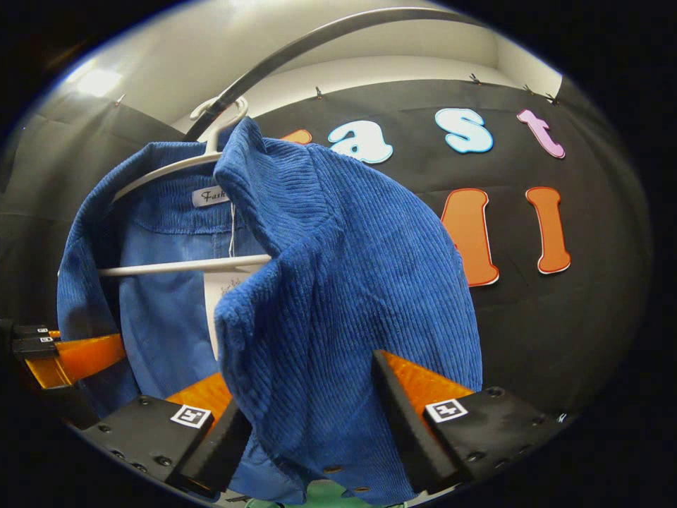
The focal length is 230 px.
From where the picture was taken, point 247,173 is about 11cm away.
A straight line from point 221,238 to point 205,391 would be 14cm long.
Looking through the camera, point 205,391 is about 8cm away.
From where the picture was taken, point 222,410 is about 7cm away.
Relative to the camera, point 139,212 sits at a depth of 16cm.
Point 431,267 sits 16cm from the camera.
